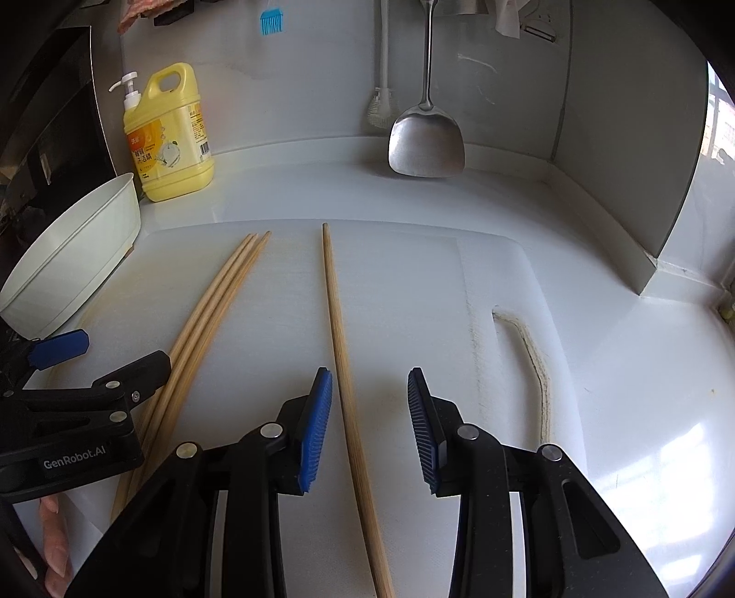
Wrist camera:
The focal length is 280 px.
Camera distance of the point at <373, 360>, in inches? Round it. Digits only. 6
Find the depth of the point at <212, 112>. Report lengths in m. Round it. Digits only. 0.32
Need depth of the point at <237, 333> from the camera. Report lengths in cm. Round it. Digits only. 15
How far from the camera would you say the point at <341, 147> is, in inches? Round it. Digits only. 14
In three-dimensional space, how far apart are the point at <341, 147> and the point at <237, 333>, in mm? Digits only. 335
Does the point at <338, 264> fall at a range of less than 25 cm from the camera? Yes
